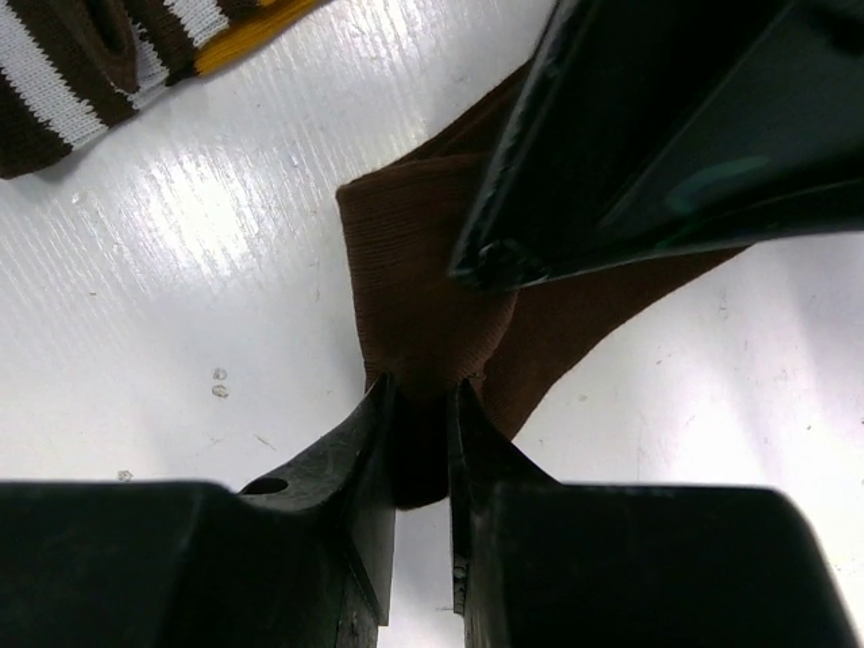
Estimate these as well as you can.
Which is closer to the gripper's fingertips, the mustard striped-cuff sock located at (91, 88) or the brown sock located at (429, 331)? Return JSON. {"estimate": "brown sock"}
